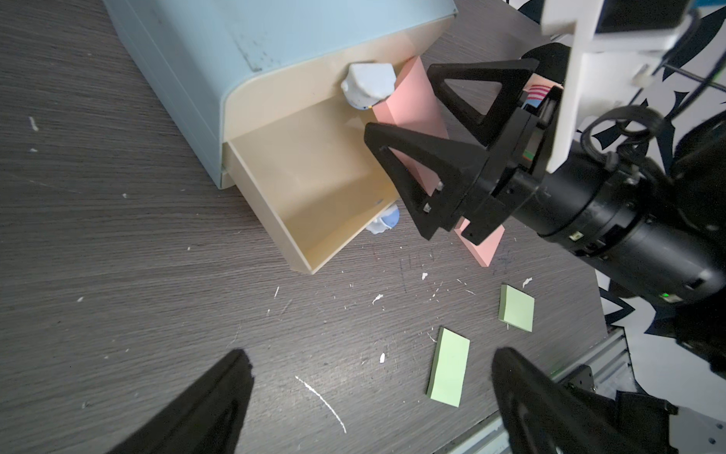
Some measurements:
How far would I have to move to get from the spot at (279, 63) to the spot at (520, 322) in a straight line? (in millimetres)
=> 477 mm.
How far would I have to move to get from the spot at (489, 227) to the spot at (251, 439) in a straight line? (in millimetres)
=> 248 mm.
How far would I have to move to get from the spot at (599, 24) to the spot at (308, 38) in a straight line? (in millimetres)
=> 118 mm.
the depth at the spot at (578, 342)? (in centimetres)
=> 51.2 cm.
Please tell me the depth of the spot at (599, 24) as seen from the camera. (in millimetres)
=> 98 mm.
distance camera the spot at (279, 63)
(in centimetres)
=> 10.4 cm.
